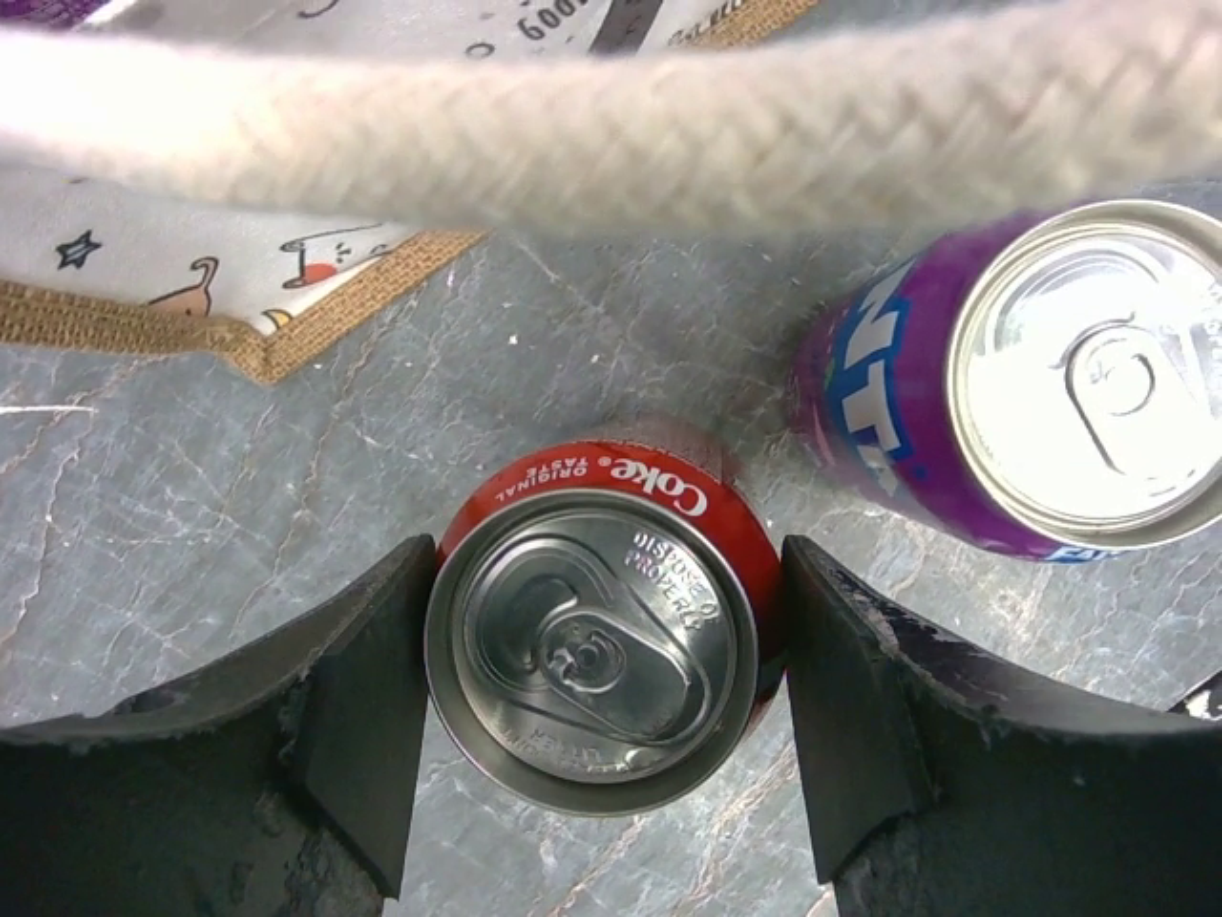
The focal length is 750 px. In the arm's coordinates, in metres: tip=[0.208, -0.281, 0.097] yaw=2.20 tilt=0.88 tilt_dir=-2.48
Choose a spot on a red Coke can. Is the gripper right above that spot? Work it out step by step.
Red Coke can: pixel (596, 660)
Spot straight below the gripper: (610, 553)
Offset right in the image: about 0.000 m
Offset up in the image: about -0.012 m
Image right, in the arm's axes = (cos(yaw), sin(yaw)) = (cos(2.20), sin(2.20)) = (-0.589, 0.808)
Image up, in the arm's axes = (-sin(yaw), cos(yaw)) = (-0.808, -0.589)
Move = offset right * image right + offset up * image up = 0.000 * (-0.589, 0.808) + (-0.012) * (-0.808, -0.589) = (0.010, 0.007) m
New position = tip + move = (0.208, -0.281) + (0.010, 0.007) = (0.218, -0.274) m
Distance to move = sqrt(0.010^2 + 0.007^2) = 0.012 m
Lined up (within 0.02 m)? 0.012 < 0.02, so yes
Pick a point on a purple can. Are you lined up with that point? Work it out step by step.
Purple can: pixel (1032, 383)
Spot straight below the gripper: (610, 553)
Offset right in the image: about 0.068 m
Offset up in the image: about 0.031 m
Image right, in the arm's axes = (cos(yaw), sin(yaw)) = (cos(2.20), sin(2.20)) = (-0.589, 0.808)
Image up, in the arm's axes = (-sin(yaw), cos(yaw)) = (-0.808, -0.589)
Move = offset right * image right + offset up * image up = 0.068 * (-0.589, 0.808) + 0.031 * (-0.808, -0.589) = (-0.065, 0.037) m
New position = tip + move = (0.208, -0.281) + (-0.065, 0.037) = (0.143, -0.244) m
Distance to move = sqrt((-0.065)^2 + 0.037^2) = 0.075 m
Lined up (within 0.02 m)? 0.075 >= 0.02, so no
